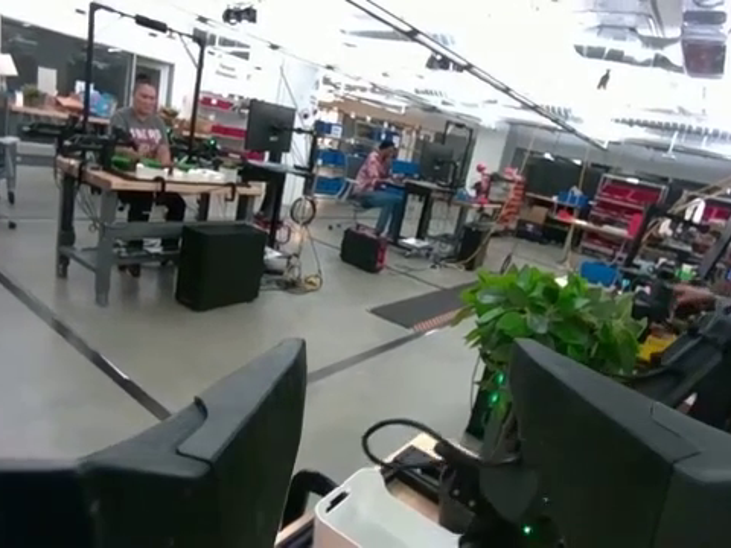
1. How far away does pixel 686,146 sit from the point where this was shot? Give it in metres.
4.704
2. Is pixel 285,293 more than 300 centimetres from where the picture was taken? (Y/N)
Y
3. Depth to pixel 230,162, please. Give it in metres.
4.119
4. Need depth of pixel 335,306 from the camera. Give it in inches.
162.7
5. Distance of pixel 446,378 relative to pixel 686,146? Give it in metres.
3.525
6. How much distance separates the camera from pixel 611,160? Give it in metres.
5.025
